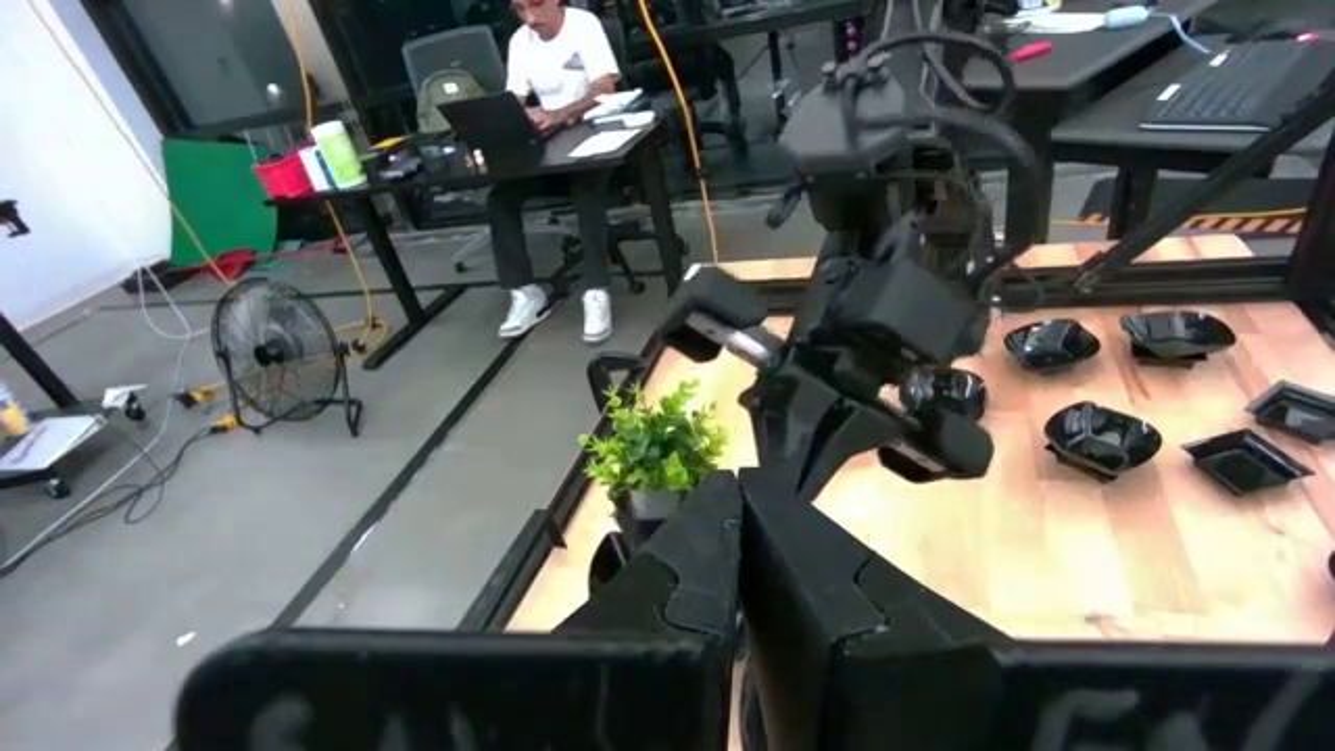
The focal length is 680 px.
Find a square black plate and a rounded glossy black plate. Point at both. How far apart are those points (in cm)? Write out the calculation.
Square black plate: pixel (1240, 457), depth ≈ 56.1 cm
Rounded glossy black plate: pixel (1050, 345), depth ≈ 70.5 cm
Difference in the image plane ≈ 13.1 cm
Depth difference = 70.5 − 56.1 = 14.4 cm
Distance = √(difference in the image plane² + depth difference²) = √(13.1² + 14.4²) = 19.5 cm
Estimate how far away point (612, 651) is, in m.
0.03
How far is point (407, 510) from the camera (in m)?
1.91
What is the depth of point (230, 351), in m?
2.33
